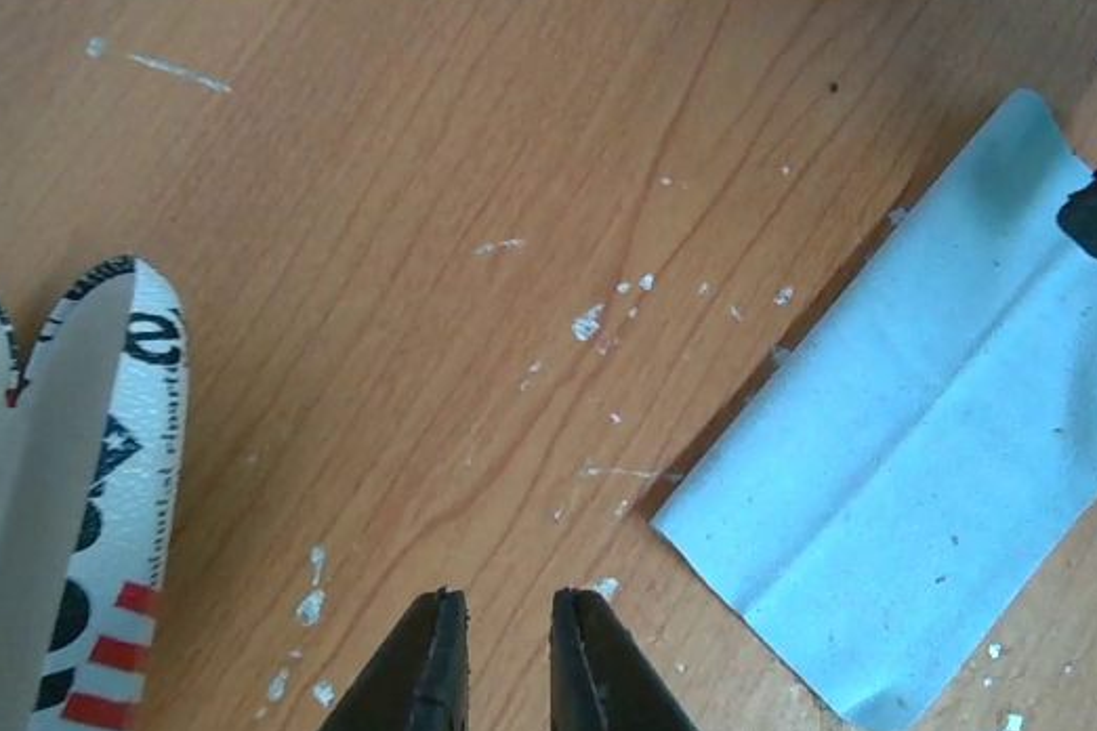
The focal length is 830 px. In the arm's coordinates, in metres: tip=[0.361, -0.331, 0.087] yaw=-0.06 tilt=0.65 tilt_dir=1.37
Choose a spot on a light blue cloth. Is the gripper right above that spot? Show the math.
Light blue cloth: at (988, 377)
Where the gripper would land: (470, 589)
Error right in the image ≈ 0.118 m
Error up in the image ≈ 0.045 m
Image right, in the arm's axes = (cos(yaw), sin(yaw)) = (cos(-0.06), sin(-0.06)) = (0.998, -0.060)
Image up, in the arm's axes = (-sin(yaw), cos(yaw)) = (0.060, 0.998)
Move = error right × image right + error up × image up = 0.118 × (0.998, -0.060) + 0.045 × (0.060, 0.998) = (0.120, 0.038) m
Target = tip + move = (0.361, -0.331) + (0.120, 0.038) = (0.481, -0.293) m
Length of the move = √(0.120² + 0.038²) = 0.126 m
Lined up (within 0.02 m)? 0.126 ≥ 0.02, so no
